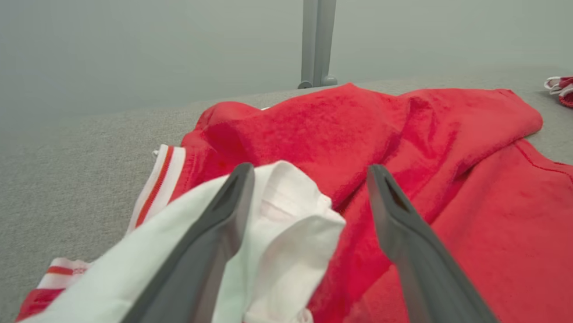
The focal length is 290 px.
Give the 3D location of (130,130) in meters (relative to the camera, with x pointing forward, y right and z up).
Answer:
(0.280, -0.152, 0.030)

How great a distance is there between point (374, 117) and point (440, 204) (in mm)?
77

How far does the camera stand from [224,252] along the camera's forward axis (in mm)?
80

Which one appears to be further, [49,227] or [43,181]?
[43,181]

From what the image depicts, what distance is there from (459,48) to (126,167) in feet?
2.73

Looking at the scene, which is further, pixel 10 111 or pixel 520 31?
pixel 520 31

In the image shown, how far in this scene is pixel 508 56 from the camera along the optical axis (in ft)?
2.57

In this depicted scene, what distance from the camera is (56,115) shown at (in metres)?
0.56

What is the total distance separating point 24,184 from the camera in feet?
0.72

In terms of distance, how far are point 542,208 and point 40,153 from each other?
410 millimetres

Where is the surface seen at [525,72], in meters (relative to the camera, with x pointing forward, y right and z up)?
(0.441, 0.396, 0.147)

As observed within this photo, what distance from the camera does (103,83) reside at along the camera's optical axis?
0.55 metres

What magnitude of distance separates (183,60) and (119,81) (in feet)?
0.42

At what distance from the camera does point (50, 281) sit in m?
0.14

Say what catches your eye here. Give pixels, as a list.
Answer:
- sleeve [287,231]

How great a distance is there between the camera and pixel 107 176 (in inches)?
8.81

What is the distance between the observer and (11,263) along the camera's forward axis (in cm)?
16.7

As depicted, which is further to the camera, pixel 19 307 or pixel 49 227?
pixel 49 227
